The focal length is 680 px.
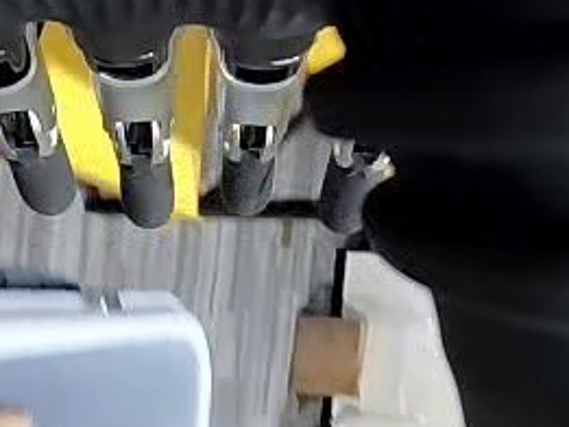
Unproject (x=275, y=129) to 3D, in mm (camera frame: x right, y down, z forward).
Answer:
(-2, -18, 159)

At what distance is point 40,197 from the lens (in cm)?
16.8

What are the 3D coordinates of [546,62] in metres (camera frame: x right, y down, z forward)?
(0.018, -0.010, 0.055)

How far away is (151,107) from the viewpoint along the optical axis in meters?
0.152

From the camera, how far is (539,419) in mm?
65

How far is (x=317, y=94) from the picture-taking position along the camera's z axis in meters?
0.076

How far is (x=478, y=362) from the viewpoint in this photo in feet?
0.223

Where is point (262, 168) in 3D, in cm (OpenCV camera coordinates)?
(-0.6, -1.0, 17.1)

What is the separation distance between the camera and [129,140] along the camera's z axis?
0.529 feet

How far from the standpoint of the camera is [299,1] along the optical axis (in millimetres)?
73

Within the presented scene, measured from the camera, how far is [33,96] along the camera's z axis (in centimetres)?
13.4

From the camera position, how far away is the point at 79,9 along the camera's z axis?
9.1 cm
